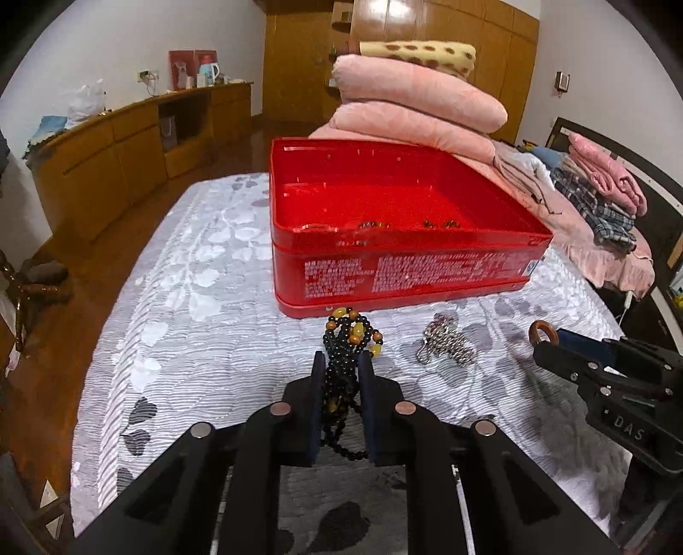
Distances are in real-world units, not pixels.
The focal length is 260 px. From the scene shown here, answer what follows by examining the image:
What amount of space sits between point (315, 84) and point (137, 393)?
3.885 meters

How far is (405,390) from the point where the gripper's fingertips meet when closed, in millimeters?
47

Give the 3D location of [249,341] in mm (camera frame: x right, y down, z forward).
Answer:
(-58, 32, 156)

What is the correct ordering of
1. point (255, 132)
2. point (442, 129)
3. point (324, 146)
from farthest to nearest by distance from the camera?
point (255, 132) > point (442, 129) > point (324, 146)

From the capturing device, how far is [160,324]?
154 millimetres

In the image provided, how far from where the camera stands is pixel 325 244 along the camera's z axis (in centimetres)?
13.6

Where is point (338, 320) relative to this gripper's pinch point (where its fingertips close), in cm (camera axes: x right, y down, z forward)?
(-0.1, -1.9, 0.9)

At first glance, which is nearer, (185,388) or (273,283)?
(185,388)

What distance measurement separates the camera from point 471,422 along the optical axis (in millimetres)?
130

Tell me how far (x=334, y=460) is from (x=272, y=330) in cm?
9.0

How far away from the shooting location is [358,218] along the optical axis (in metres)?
0.280

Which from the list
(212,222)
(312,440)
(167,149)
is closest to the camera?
(312,440)

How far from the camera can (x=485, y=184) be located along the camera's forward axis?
0.867 ft

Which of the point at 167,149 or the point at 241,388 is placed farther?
the point at 167,149

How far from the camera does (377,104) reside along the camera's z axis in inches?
28.93

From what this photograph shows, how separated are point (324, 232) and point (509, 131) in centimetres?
371.7

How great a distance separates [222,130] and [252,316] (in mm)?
2357

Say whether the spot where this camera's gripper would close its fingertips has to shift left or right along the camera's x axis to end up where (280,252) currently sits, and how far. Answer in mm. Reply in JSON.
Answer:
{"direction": "left", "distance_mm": 33}

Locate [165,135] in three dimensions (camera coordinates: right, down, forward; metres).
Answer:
(-1.163, -1.023, 1.210)

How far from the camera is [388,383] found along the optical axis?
0.304 feet

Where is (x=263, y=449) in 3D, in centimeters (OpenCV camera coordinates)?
(-2.0, 4.1, 5.7)

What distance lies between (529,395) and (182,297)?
0.876 feet

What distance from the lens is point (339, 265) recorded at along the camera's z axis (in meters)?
0.149

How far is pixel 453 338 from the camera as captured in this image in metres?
0.173

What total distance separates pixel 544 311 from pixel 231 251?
12.01 inches

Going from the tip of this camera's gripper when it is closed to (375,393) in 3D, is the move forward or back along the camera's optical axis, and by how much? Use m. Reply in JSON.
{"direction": "back", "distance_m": 0.045}

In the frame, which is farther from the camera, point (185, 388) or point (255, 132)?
point (255, 132)
